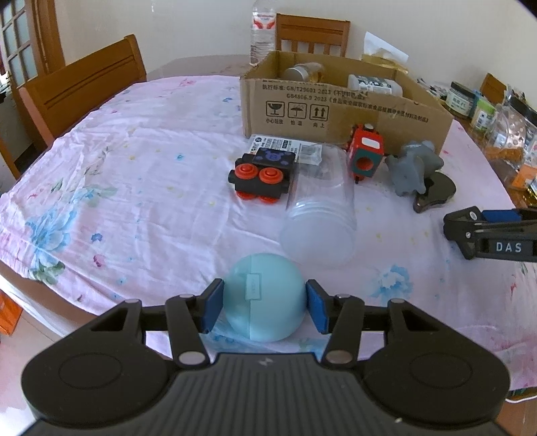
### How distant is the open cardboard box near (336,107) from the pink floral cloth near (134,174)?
Roughly 23.0 centimetres.

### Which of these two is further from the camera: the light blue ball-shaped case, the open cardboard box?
The open cardboard box.

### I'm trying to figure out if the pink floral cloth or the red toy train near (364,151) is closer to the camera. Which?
The red toy train.

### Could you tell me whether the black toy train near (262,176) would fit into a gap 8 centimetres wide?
Yes.

